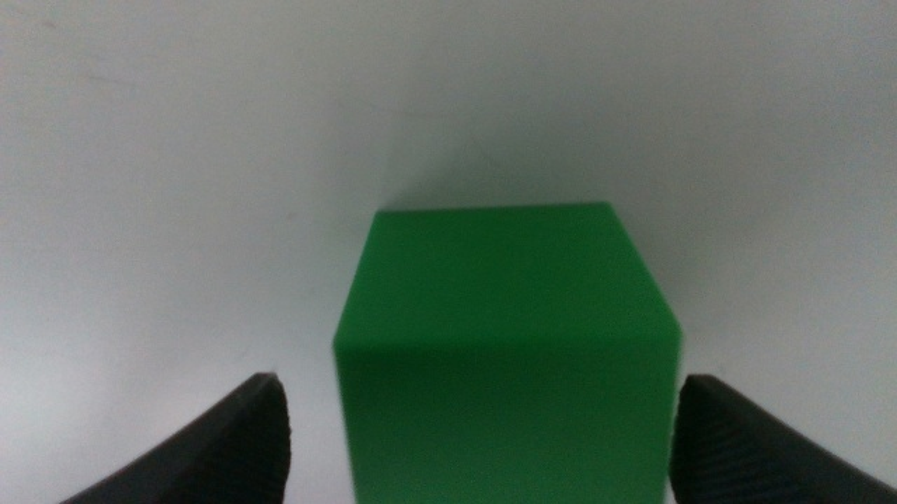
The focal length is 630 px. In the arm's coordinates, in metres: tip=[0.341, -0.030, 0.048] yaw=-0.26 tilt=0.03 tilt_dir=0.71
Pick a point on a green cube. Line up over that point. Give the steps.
Green cube: pixel (503, 350)
Going straight down, the gripper lands at: (478, 425)
Gap right in the image ≈ 0.003 m
Gap up in the image ≈ 0.026 m
Image right, in the arm's axes = (cos(yaw), sin(yaw)) = (cos(-0.26), sin(-0.26)) = (0.966, -0.257)
Image up, in the arm's axes = (-sin(yaw), cos(yaw)) = (0.257, 0.966)
Move = gap right × image right + gap up × image up = 0.003 × (0.966, -0.257) + 0.026 × (0.257, 0.966) = (0.010, 0.024) m
Target = tip + move = (0.341, -0.030) + (0.010, 0.024) = (0.351, -0.006) m
Distance to move = √(0.010² + 0.024²) = 0.026 m
Already lined up (within 0.02 m)? 0.026 ≥ 0.02, so no
